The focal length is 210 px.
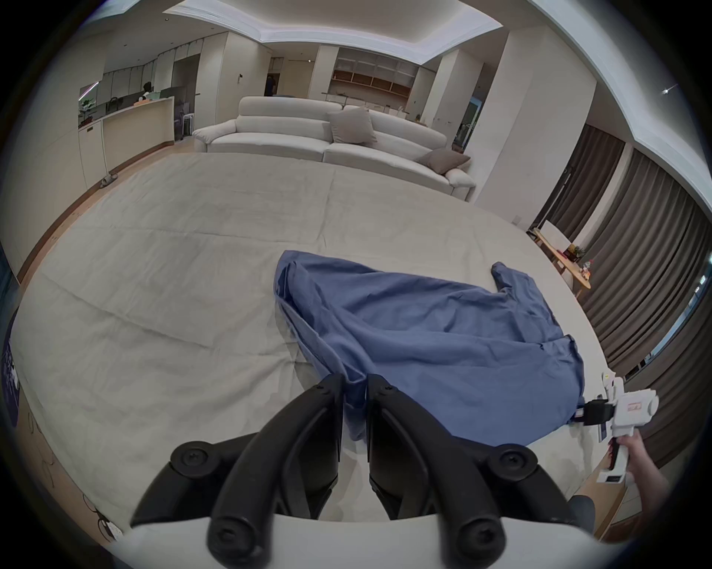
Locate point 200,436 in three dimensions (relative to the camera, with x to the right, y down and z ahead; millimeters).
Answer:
(-159, 155, 139)

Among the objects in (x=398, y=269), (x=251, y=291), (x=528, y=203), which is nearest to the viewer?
(x=251, y=291)

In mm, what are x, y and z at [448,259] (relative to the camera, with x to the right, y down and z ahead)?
(213, -60, 458)

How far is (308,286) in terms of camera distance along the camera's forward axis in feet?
0.860

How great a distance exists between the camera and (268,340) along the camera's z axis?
236 mm

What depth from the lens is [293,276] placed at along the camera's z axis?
0.266m

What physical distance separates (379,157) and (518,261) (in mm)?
1413

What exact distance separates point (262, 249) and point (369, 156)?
156.6cm

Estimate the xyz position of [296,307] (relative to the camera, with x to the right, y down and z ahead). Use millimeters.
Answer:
(-73, 27, 252)

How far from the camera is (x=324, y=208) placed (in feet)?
1.558

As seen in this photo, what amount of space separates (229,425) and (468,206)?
1075mm

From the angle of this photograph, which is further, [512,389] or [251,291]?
[251,291]

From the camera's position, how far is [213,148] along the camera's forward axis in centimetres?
135.8

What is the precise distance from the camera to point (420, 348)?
21.1cm

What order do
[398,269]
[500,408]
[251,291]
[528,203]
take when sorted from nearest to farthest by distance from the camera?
[500,408] → [251,291] → [398,269] → [528,203]

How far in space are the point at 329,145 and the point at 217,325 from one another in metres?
1.849

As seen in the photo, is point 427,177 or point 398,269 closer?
point 398,269

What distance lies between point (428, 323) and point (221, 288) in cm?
30.0

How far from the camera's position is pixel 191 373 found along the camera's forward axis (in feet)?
0.585

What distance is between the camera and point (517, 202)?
4.945ft

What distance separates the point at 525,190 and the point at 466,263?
179.3 centimetres

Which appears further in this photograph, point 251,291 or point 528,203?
point 528,203

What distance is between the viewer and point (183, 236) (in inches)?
12.12
